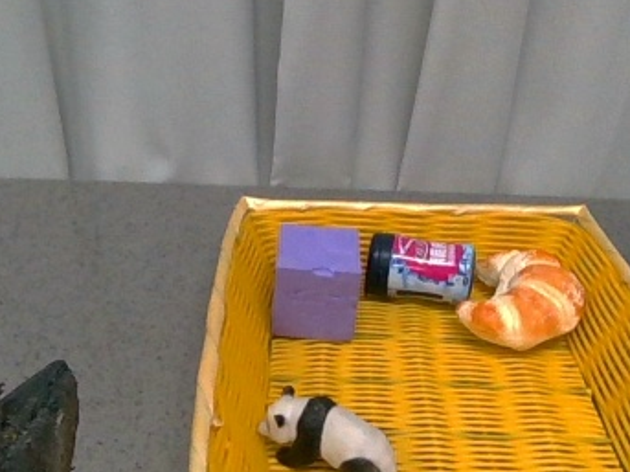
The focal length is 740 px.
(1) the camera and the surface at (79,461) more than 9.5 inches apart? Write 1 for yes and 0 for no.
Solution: 1
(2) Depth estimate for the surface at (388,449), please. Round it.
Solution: about 16 inches
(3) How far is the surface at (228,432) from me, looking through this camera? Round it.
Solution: about 15 inches
